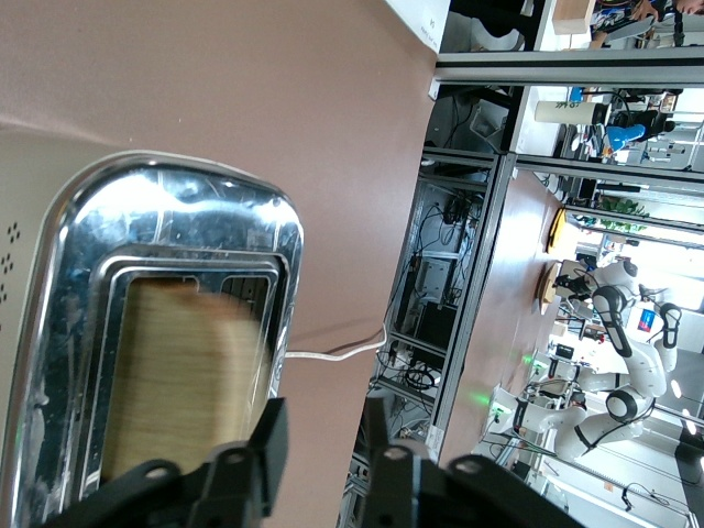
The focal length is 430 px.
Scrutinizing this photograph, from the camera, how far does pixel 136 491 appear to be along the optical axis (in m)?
0.101

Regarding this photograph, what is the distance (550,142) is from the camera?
1.623 metres

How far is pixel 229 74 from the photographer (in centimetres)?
39.9

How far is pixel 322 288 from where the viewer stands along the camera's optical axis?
2.010 ft

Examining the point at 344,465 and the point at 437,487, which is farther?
the point at 344,465

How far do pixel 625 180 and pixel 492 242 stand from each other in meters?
0.411

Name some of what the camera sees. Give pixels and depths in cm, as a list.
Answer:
- bread [180, 378]: 19.6 cm

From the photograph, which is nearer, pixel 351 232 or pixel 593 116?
pixel 351 232

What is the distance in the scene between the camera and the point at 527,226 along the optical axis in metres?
1.616

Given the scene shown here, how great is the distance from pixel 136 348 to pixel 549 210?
2.002 m

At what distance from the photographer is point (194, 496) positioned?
106 mm

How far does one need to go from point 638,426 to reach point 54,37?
176.9 cm

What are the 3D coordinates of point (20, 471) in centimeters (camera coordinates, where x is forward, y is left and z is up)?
(16.7, 13.2, -8.1)

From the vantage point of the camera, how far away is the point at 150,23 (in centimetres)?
32.9

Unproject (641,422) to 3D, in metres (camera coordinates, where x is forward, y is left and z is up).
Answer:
(1.424, -0.970, -0.532)

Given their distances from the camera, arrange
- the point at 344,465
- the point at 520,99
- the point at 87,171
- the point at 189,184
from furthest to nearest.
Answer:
the point at 520,99 > the point at 344,465 > the point at 189,184 > the point at 87,171

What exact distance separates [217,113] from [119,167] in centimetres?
25.2

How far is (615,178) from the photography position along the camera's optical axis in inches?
48.77
